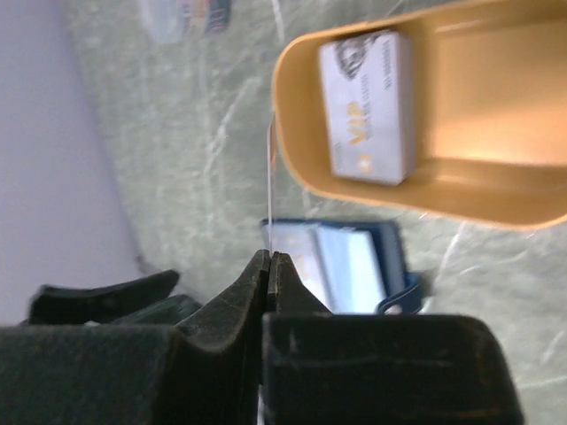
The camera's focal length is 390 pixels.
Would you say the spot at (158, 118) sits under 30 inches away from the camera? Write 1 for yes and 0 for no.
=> 1
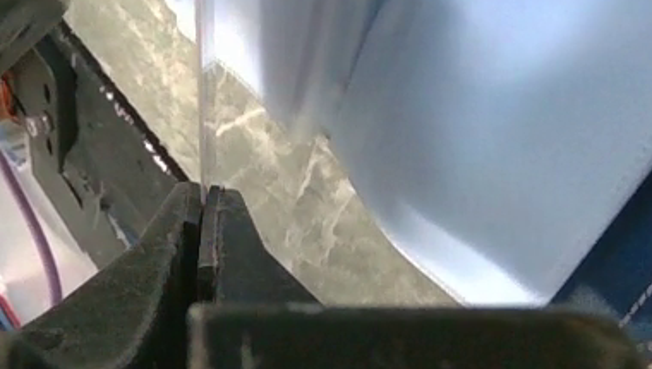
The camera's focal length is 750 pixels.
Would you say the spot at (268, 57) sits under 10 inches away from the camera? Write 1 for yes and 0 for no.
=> 1
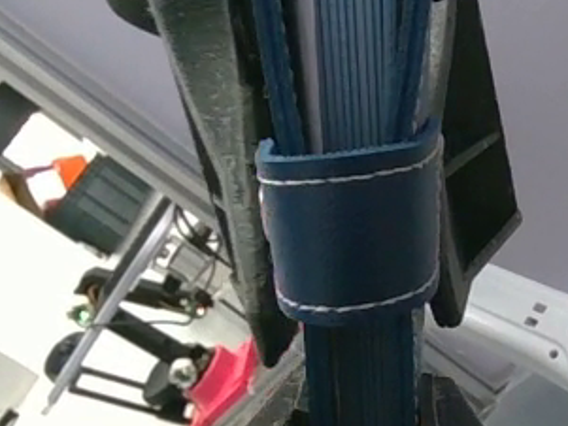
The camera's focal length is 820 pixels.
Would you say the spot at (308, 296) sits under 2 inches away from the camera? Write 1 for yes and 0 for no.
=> 0
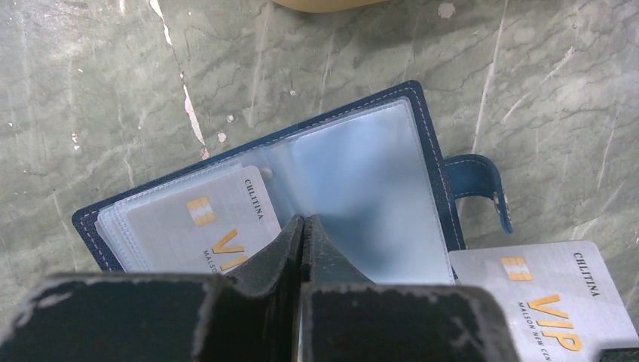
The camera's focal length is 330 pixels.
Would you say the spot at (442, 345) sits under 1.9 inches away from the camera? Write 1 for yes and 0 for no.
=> 1
